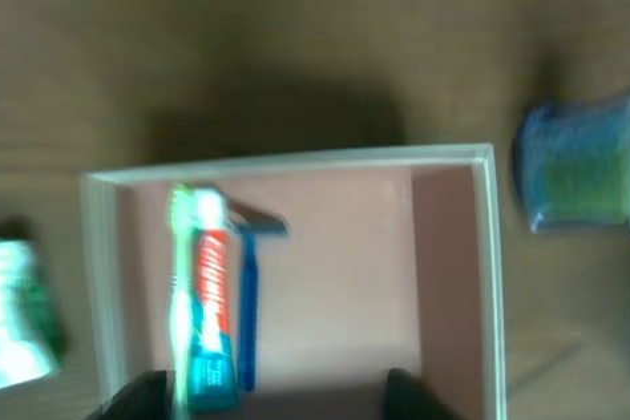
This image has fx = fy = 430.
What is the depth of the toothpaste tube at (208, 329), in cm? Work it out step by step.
Real size ≈ 15.1 cm
Edge pixels: (201, 189), (213, 409)
Size in the image = √((213 - 201)² + (409 - 189)²) = 220 px
Depth = focal length × real size / size in the image = 430 × 15.1 / 220 = 29.5 cm
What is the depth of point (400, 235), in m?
0.302
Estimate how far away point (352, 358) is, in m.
0.305
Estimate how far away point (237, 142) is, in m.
0.290
